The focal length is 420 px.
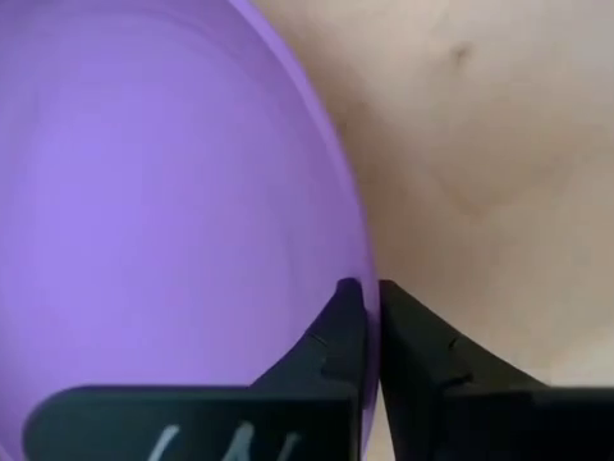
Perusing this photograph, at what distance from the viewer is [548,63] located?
98 mm

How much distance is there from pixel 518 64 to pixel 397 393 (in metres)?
0.084

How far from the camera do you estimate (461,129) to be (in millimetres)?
108

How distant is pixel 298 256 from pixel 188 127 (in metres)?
0.051

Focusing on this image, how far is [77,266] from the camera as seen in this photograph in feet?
0.505

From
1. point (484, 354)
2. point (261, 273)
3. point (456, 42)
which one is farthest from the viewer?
point (261, 273)

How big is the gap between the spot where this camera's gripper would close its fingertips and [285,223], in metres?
0.033

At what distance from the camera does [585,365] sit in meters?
0.107

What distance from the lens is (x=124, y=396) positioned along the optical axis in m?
0.035

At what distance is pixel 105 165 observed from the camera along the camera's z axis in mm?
141

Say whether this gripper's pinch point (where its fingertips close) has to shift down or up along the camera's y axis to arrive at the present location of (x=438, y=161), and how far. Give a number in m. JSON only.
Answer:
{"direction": "up", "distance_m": 0.039}

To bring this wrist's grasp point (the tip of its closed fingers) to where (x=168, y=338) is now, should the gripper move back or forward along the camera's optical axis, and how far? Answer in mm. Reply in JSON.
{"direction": "forward", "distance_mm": 37}

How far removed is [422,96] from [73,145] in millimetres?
115

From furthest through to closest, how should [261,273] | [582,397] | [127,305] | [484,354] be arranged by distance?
[127,305]
[261,273]
[484,354]
[582,397]

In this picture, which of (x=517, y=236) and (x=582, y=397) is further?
(x=517, y=236)

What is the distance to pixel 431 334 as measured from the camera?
7.3 cm

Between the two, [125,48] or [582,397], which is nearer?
[582,397]

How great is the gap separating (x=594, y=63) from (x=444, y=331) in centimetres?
7.6

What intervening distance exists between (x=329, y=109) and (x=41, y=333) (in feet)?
0.464

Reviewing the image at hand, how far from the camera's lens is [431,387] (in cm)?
6.0

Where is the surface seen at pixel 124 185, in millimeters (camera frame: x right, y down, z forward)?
(-60, -15, 140)

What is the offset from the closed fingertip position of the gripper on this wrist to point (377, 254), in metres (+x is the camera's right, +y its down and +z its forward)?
(0.005, -0.013, 0.012)

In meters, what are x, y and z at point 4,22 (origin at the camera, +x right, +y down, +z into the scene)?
(-0.097, -0.067, 0.139)

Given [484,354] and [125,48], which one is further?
[125,48]

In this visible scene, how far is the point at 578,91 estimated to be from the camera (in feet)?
0.319

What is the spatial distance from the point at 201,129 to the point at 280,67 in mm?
32

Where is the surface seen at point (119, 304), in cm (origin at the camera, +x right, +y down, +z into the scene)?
(-6.7, 2.6, 15.1)
